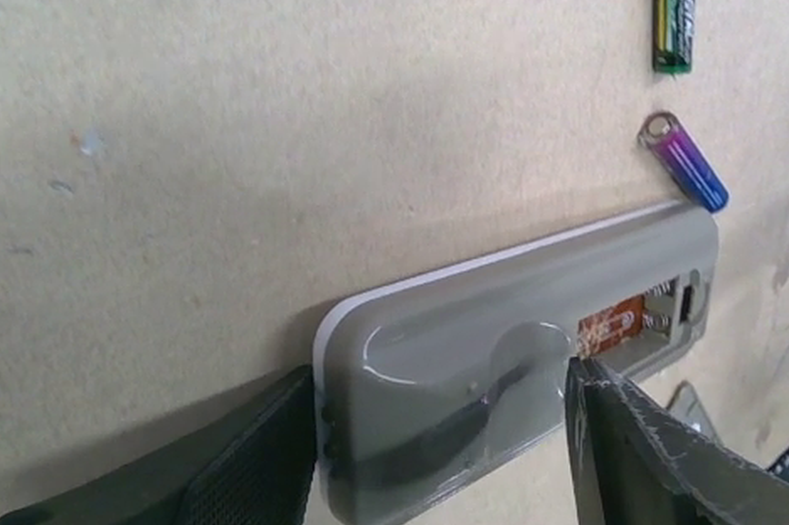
Operator: If we cropped this photo down to only its right half, would the little purple stick battery at (665, 137) still be in it? Return JSON.
Robot: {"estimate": "yes"}
Operator: In the camera view, is neither 'the gripper is right of the little purple stick battery at (665, 137)' nor 'the little purple stick battery at (665, 137) is left of the gripper' false? Return JSON.
Robot: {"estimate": "no"}
